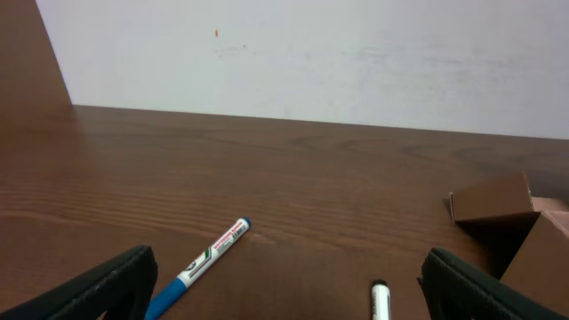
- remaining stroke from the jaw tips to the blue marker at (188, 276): 5 inches
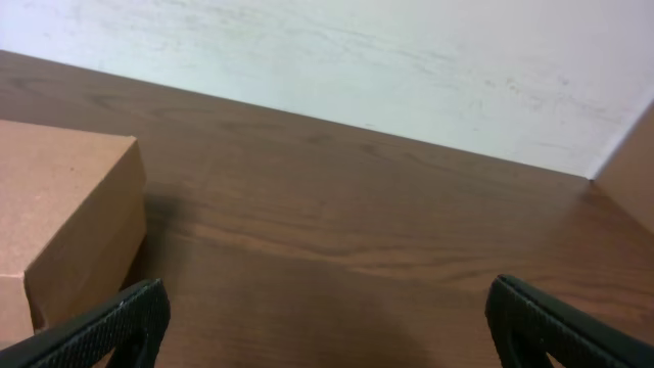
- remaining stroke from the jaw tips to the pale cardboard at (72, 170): 4 inches
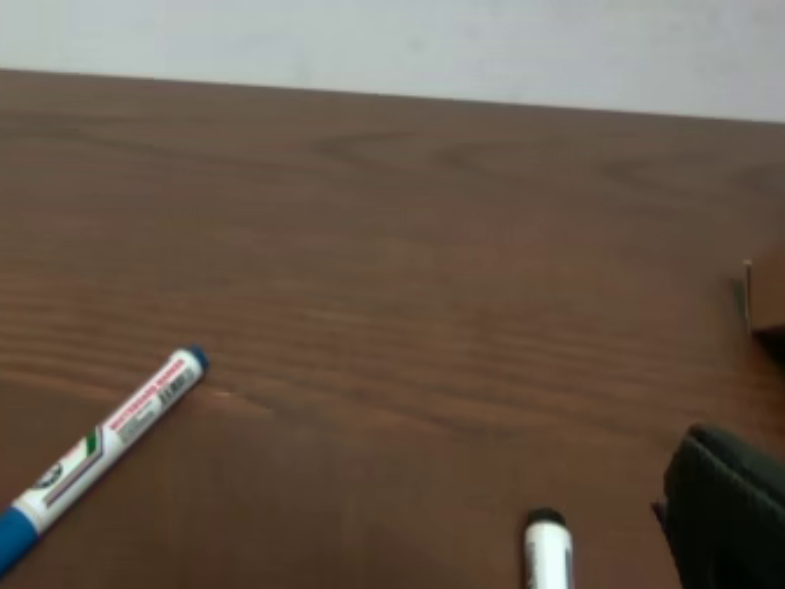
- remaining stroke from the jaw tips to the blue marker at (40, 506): 5 inches
